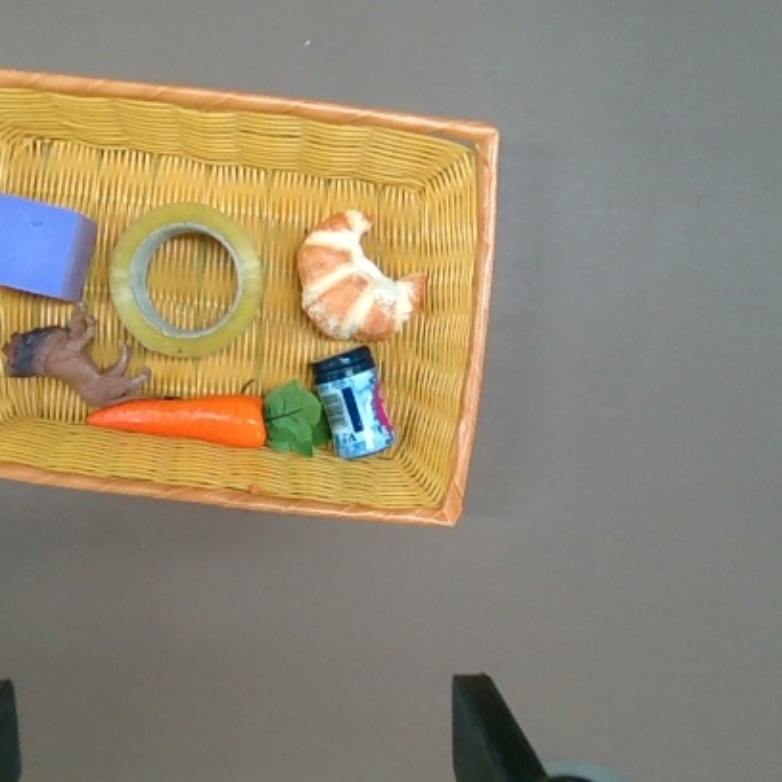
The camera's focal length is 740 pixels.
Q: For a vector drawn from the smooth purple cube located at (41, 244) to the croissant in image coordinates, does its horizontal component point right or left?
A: right
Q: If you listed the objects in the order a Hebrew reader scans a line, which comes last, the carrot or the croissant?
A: the carrot
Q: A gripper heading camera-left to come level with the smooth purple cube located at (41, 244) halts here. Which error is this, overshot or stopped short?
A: stopped short
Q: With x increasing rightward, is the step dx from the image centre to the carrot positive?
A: no
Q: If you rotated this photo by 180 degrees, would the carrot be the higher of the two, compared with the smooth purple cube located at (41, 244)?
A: yes
